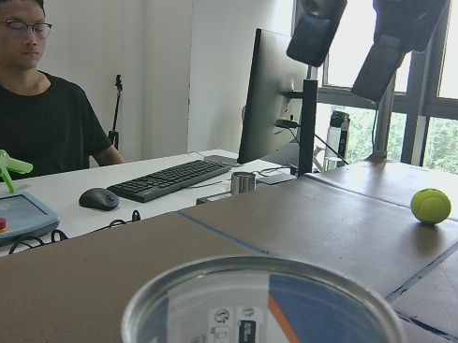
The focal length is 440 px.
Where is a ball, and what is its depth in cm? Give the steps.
Location: (431, 205)
Endpoints: (428, 223), (432, 188)
Apparent size = √((432 − 428)² + (223 − 188)²) = 35 px
Real size ≈ 6.3 cm
Depth = focal length × real size / apparent size = 440 × 6.3 / 35 = 79.2 cm
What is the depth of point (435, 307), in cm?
52.3
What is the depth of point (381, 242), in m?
0.709
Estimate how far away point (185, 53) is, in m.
2.360
